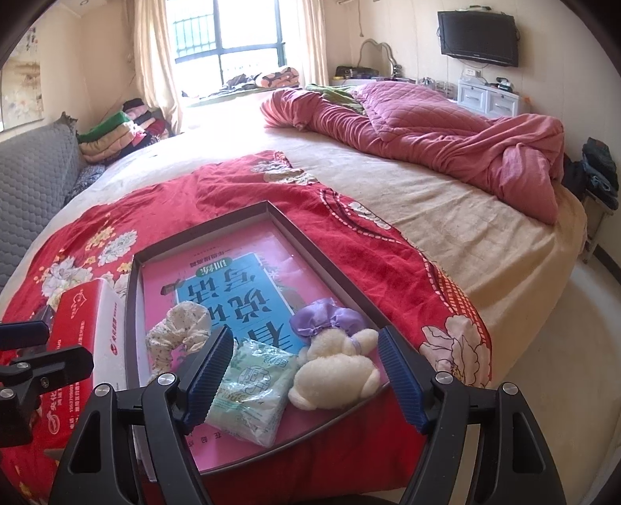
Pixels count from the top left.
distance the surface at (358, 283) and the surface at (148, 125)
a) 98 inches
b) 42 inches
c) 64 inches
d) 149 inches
a)
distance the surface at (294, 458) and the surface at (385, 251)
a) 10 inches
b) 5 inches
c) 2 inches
a)
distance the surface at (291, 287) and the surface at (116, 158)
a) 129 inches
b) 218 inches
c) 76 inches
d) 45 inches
c)
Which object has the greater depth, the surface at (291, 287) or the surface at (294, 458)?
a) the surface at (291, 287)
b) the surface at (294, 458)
a)
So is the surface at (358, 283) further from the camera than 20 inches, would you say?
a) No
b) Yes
a)
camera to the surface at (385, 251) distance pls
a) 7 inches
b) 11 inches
b)
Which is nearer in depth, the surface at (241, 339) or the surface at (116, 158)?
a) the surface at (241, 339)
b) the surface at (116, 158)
a)
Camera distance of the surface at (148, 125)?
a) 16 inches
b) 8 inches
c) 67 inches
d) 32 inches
c)
